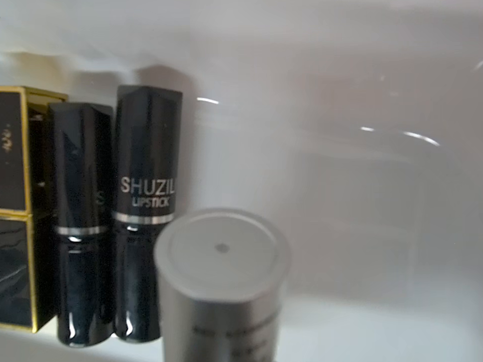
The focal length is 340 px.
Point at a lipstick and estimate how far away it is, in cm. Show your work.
Position in the image: (149, 106)
Edges: (135, 342), (150, 86)
Size in the image = √((150 − 135)² + (342 − 86)²) = 256 px
True size ≈ 7.6 cm
Depth = focal length × true size / size in the image = 340 × 7.6 / 256 = 10.1 cm
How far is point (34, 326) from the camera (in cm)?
11.1
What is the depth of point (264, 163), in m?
0.113
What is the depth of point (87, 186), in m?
0.104
